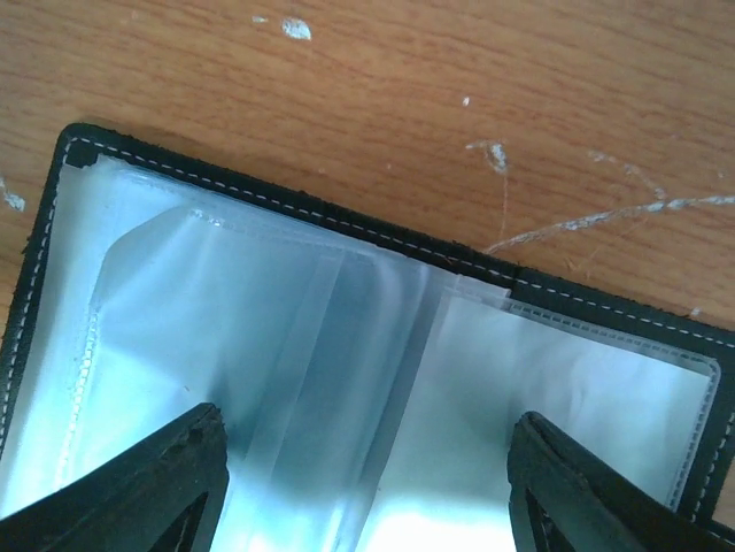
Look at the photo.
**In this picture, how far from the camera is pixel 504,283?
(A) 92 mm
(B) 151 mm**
A

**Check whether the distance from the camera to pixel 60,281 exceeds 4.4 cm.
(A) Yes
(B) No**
A

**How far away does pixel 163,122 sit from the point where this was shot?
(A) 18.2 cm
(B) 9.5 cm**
B

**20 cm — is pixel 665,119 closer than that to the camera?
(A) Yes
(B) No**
A

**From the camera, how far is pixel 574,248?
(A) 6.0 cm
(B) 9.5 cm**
B

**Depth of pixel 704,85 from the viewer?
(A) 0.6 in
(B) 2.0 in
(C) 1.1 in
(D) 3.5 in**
D

